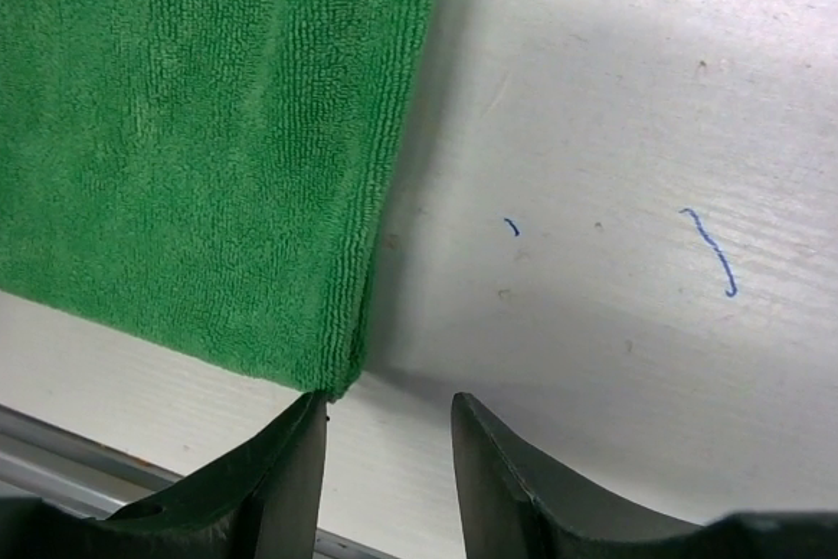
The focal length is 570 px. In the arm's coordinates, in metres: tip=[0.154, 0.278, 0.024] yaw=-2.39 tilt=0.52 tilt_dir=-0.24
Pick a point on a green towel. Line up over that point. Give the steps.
Green towel: at (159, 160)
Where the gripper would land: (406, 376)
Error right in the picture ≈ -0.064 m
Error up in the picture ≈ 0.059 m
Picture right, in the arm's axes = (cos(yaw), sin(yaw)) = (cos(-2.39), sin(-2.39)) = (-0.731, -0.683)
Picture up, in the arm's axes = (-sin(yaw), cos(yaw)) = (0.683, -0.731)
Move = error right · picture right + error up · picture up = -0.064 · (-0.731, -0.683) + 0.059 · (0.683, -0.731) = (0.087, 0.001) m
Target = tip + move = (0.154, 0.278) + (0.087, 0.001) = (0.241, 0.279) m
Distance to move = √(0.087² + 0.001²) = 0.087 m
Lined up before the move (within 0.02 m)? 0.087 ≥ 0.02, so no
